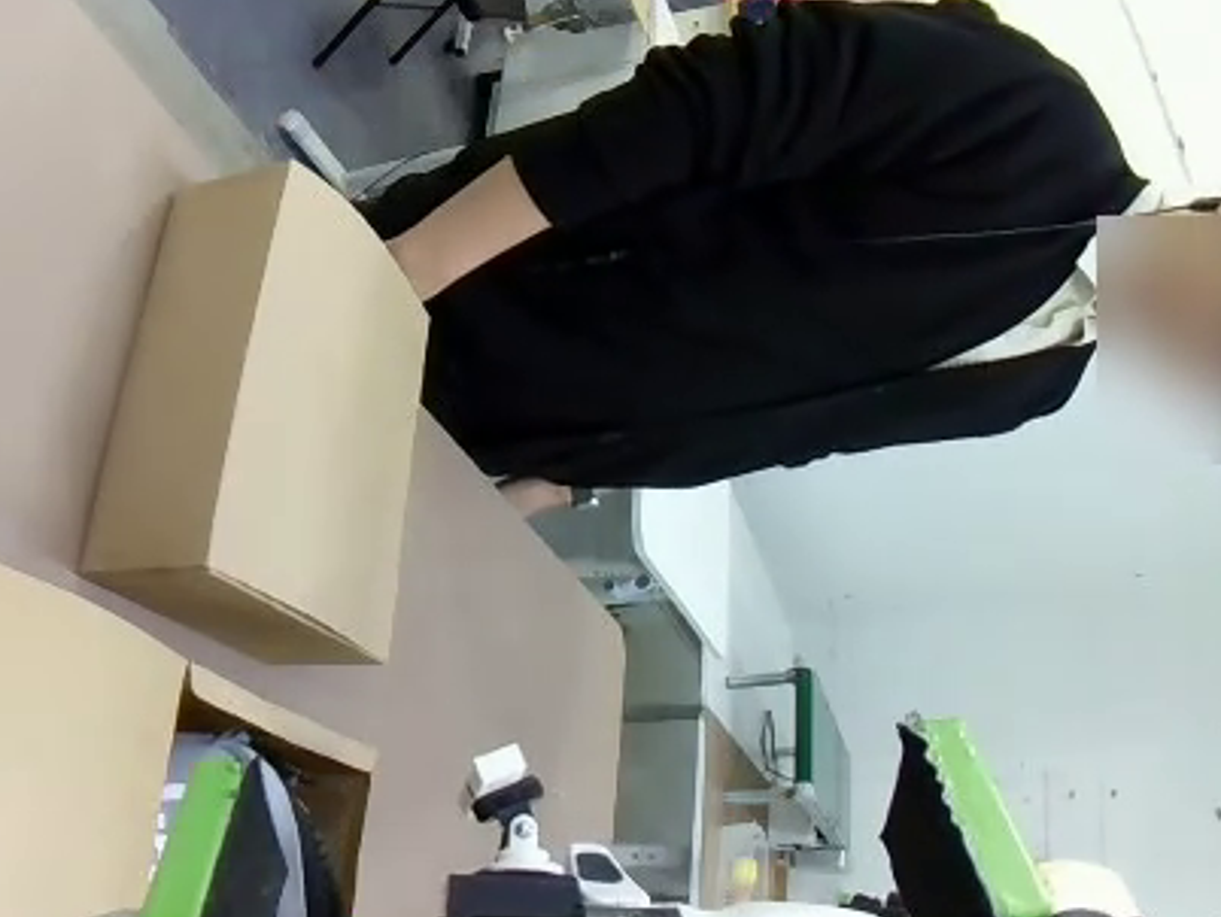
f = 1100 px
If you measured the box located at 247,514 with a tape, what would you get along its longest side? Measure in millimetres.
Approx. 270 mm
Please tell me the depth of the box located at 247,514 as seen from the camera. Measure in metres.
Approx. 0.532 m
